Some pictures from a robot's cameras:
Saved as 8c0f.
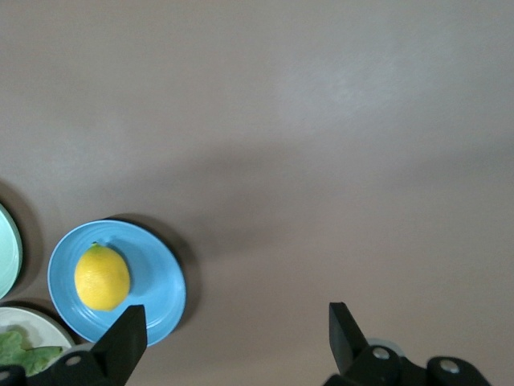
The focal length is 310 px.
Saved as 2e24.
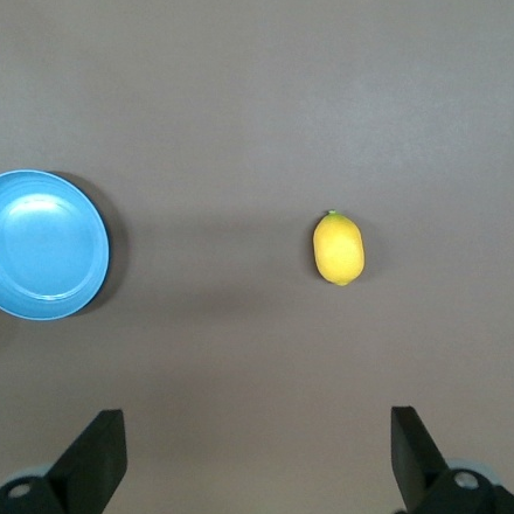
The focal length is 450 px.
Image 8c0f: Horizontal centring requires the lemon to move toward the right.
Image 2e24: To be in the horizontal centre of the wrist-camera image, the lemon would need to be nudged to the left.
